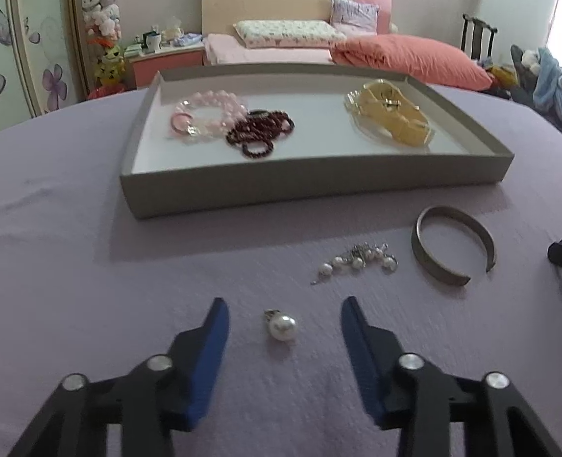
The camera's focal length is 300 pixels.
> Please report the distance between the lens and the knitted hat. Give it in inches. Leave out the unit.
knitted hat not visible
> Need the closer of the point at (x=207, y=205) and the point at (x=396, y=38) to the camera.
point at (x=207, y=205)
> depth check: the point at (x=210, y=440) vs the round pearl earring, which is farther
round pearl earring
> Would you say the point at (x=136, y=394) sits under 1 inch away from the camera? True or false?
false
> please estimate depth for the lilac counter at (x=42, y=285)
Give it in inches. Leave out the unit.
5.5
